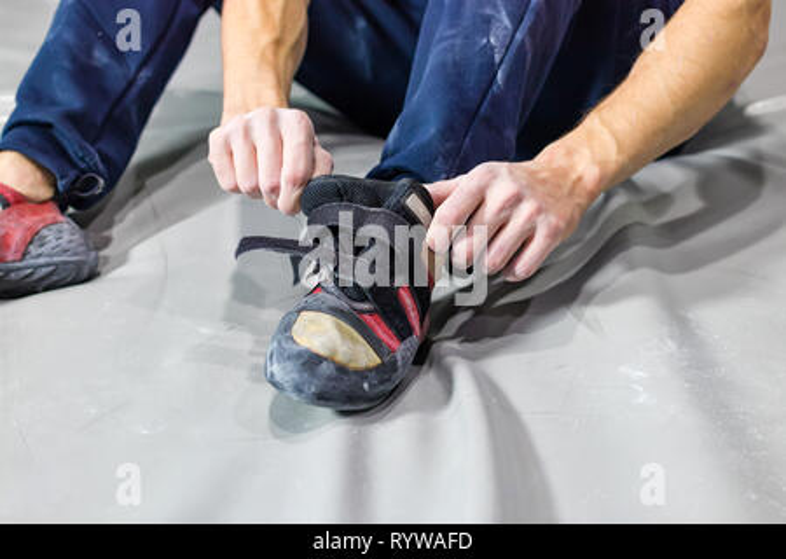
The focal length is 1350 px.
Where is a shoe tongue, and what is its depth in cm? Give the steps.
Location: (369, 198)
Opposite edges: (301, 200), (432, 207)
Span in the image = √((432 − 301)² + (207 − 200)²) = 131 px
Real span ≈ 9.9 cm
Depth = focal length × real span / span in the image = 1350 × 9.9 / 131 = 102.0 cm
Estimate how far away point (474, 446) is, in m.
0.96
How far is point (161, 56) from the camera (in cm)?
130.2
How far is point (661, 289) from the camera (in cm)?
114.0
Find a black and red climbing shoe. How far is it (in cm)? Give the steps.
Location: (353, 292)
Opposite edges: (329, 406), (379, 182)
Span in the image = √((379 − 329)² + (406 − 182)²) = 230 px
Real span ≈ 17.4 cm
Depth = focal length × real span / span in the image = 1350 × 17.4 / 230 = 102.1 cm
